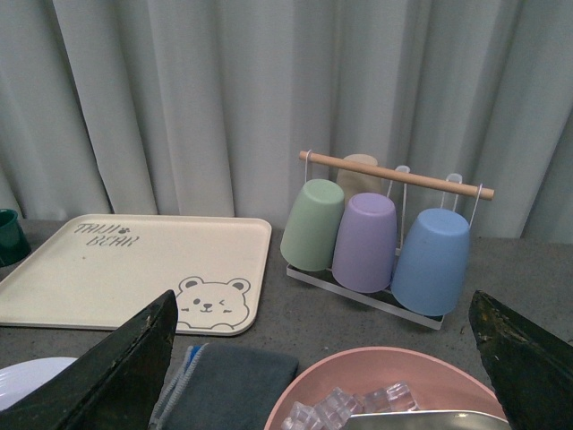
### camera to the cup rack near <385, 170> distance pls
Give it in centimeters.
46.7 centimeters

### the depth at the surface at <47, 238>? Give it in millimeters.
645 millimeters

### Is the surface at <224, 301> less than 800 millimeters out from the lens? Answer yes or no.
yes

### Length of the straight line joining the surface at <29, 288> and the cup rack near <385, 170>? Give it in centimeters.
54.3 centimeters

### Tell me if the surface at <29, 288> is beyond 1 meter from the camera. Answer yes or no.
no

